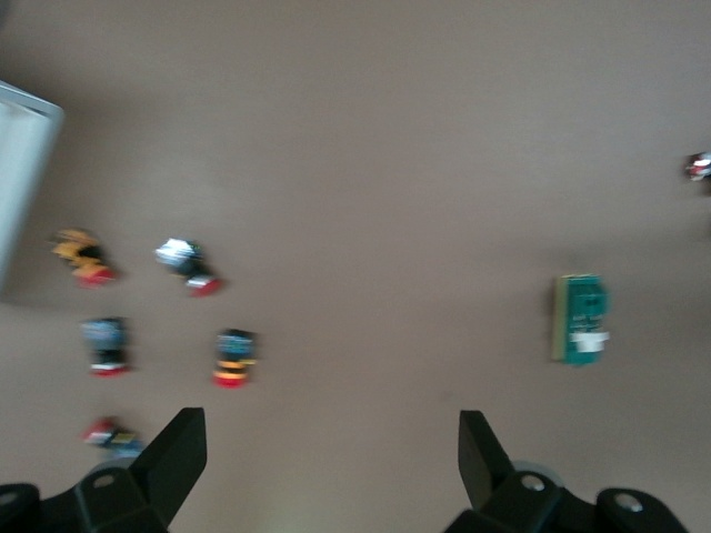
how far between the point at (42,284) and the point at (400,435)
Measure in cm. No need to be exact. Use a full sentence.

Taking depth into account, the point at (42,284) and the point at (400,435) are 54 cm apart.

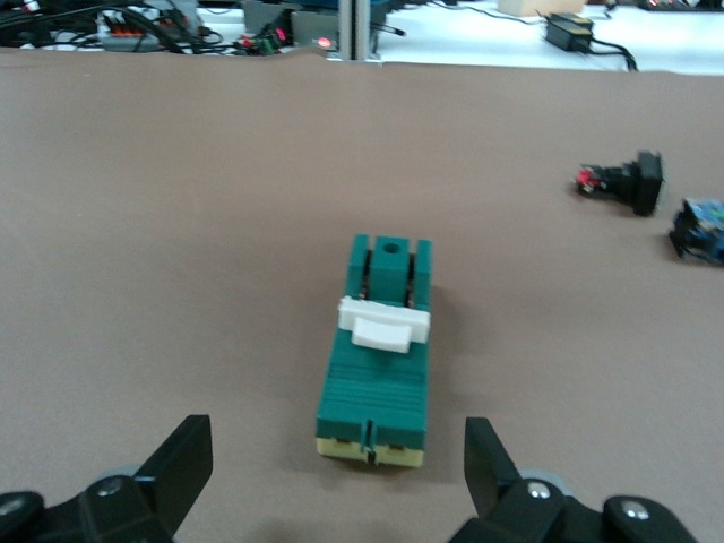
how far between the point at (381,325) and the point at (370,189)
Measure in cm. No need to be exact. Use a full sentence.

Taking depth into account, the point at (381,325) and the point at (370,189) are 20 cm apart.

